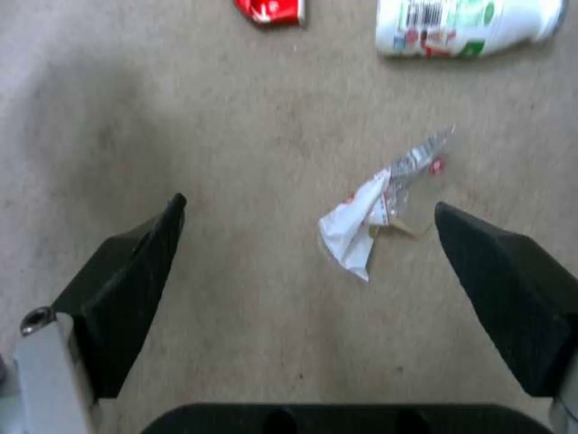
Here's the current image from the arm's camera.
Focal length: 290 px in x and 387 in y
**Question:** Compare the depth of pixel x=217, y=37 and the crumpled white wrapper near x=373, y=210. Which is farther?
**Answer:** Pixel x=217, y=37

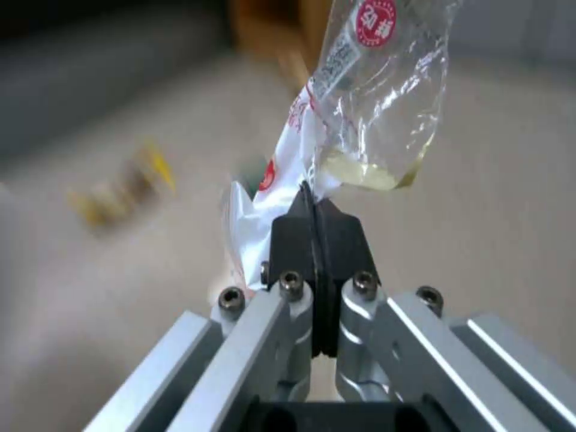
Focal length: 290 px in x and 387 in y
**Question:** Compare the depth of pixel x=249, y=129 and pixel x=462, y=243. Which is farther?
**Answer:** Pixel x=249, y=129

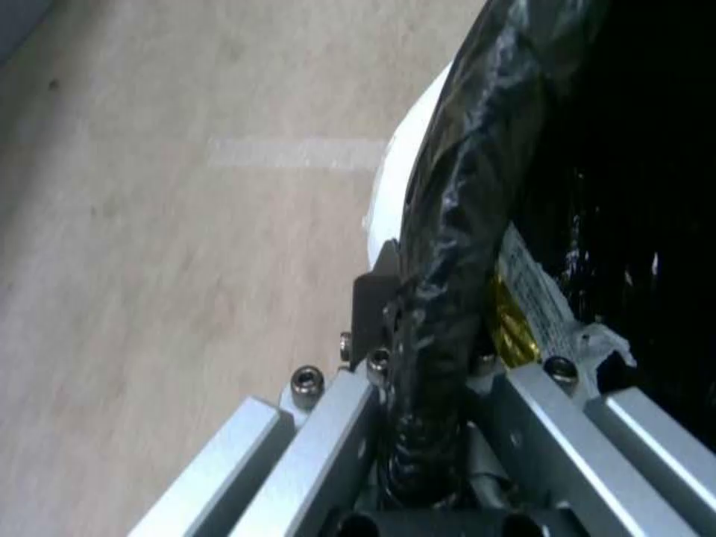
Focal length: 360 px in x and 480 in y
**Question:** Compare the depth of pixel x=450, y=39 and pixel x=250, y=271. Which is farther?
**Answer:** Pixel x=450, y=39

